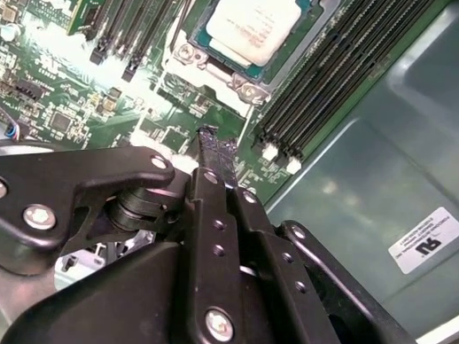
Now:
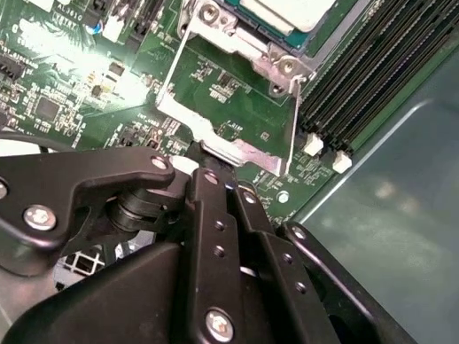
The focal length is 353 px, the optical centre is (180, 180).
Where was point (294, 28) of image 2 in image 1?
[251, 63]
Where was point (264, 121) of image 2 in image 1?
[232, 132]
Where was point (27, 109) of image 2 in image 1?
[45, 122]
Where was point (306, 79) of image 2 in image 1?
[263, 100]
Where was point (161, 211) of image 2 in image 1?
moved
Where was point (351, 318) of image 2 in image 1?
on the gripper
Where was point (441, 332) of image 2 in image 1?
hidden
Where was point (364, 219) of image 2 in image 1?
[309, 210]
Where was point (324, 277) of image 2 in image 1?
on the gripper
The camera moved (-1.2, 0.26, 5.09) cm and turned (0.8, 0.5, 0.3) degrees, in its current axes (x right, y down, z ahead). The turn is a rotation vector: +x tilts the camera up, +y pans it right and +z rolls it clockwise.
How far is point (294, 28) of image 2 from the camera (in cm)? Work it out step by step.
Match in image 1: (251, 63)
Lens distortion: small
With the camera's turn undone = (251, 63) rotated by (-0.8, -0.5, -0.3) degrees = (247, 68)
Parallax in x = 247 − 294 = -47 px
Pixels from centre = 247 − 180 = 67 px
Depth = (focal length × move right − pixels from centre × move ahead) / parallax = (353 × (-1.2) − 67 × 5.09) / (-47) = (-423.6 − 341.03) / (-47) = -764.63 / (-47) = 16.3 cm
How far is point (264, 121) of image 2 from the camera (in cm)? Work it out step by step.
Match in image 1: (232, 132)
Lens distortion: small
With the camera's turn undone = (232, 132) rotated by (-0.8, -0.5, -0.3) degrees = (229, 137)
Parallax in x = 229 − 264 = -35 px
Pixels from centre = 229 − 180 = 49 px
Depth = (focal length × move right − pixels from centre × move ahead) / parallax = (353 × (-1.2) − 49 × 5.09) / (-35) = (-423.6 − 249.41) / (-35) = -673.01 / (-35) = 19.2 cm
